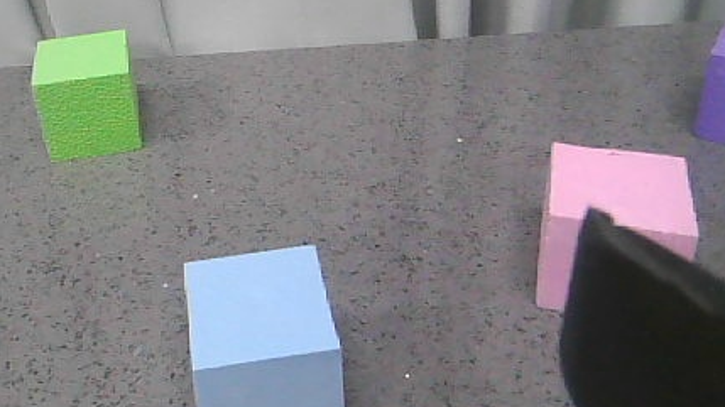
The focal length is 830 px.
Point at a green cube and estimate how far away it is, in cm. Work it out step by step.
Position in the image: (85, 85)
Edges: (76, 35), (93, 154)
Apparent size = √((93 - 76)² + (154 - 35)²) = 120 px
Physical size ≈ 8.1 cm
Depth = focal length · physical size / apparent size = 830 · 8.1 / 120 = 56.0 cm
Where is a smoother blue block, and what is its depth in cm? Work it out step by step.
Position in the image: (261, 326)
Edges: (192, 365), (338, 344)
Apparent size = √((338 - 192)² + (365 - 344)²) = 148 px
Physical size ≈ 5.7 cm
Depth = focal length · physical size / apparent size = 830 · 5.7 / 148 = 32.0 cm
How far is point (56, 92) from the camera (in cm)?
51.8
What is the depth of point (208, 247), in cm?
46.5
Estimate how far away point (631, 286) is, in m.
0.087
